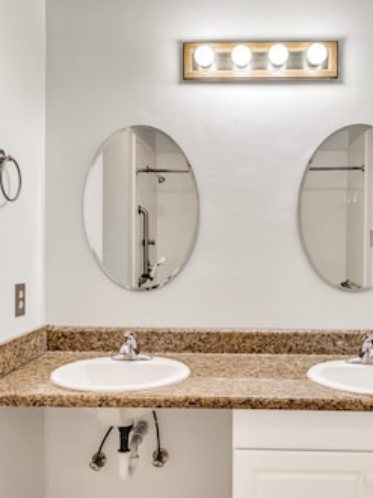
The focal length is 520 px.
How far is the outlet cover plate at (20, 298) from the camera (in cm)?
192.4
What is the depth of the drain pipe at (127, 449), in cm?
204.2
